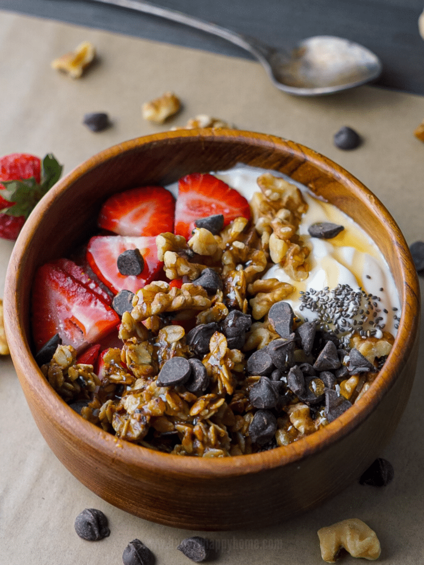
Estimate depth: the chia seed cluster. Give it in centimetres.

around 29.8cm

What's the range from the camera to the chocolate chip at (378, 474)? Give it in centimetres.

around 30.7cm

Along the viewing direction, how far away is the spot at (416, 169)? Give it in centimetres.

around 38.8cm

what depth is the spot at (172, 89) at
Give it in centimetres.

around 41.8cm

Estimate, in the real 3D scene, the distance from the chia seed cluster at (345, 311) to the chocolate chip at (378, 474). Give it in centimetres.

around 5.4cm

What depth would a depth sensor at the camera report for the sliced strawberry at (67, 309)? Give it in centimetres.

around 30.8cm

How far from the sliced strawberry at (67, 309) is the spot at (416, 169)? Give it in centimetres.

around 16.1cm

